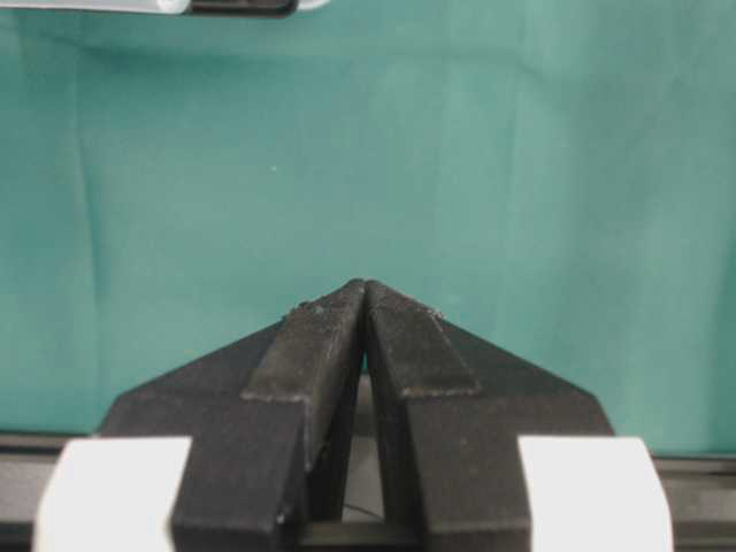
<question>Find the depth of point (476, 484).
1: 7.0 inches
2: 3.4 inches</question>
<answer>2</answer>
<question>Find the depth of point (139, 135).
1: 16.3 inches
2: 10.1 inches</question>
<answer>1</answer>
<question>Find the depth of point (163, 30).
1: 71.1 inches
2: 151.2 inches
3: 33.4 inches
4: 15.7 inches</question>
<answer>4</answer>
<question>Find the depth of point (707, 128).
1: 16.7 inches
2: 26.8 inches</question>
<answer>1</answer>
